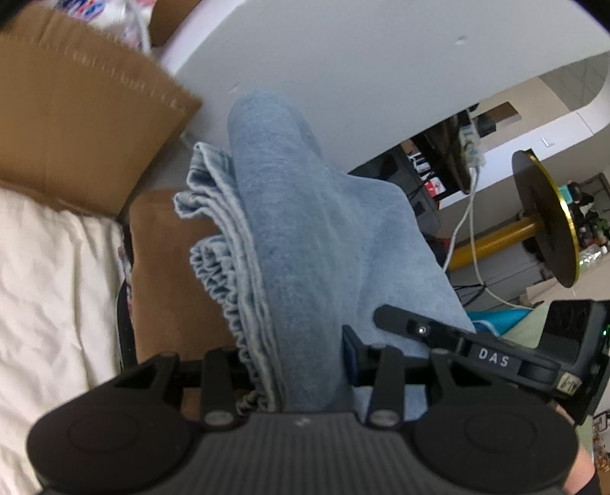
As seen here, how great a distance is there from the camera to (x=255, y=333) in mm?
101

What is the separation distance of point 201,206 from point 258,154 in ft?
0.109

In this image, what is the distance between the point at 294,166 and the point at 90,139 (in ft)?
0.647

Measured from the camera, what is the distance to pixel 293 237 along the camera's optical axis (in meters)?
0.106

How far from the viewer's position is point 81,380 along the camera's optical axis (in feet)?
0.564

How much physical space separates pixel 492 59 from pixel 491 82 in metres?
0.032

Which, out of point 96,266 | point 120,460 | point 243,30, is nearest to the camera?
point 120,460

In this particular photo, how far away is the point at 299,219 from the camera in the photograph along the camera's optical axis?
0.109 meters

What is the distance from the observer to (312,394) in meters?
0.101

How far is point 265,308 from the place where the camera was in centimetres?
10.2

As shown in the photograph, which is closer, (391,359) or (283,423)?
(283,423)

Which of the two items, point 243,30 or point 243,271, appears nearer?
point 243,271

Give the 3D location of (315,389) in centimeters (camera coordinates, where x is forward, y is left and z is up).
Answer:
(10.2, -0.5, -5.0)

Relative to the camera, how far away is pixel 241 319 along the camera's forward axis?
10.4 cm

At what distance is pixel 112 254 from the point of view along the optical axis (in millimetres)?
238

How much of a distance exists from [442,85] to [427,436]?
1.080 ft

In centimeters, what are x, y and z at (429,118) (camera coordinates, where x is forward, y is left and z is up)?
(28.1, -15.4, 17.4)

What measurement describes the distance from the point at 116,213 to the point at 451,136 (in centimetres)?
57.6

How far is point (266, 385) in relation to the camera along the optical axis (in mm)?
98

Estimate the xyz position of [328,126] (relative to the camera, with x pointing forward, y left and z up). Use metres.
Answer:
(0.273, -0.027, 0.146)

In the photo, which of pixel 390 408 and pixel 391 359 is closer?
pixel 390 408

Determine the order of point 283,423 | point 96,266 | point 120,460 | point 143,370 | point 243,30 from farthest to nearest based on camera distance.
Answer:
point 96,266 → point 243,30 → point 143,370 → point 283,423 → point 120,460

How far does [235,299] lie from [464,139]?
0.560 meters
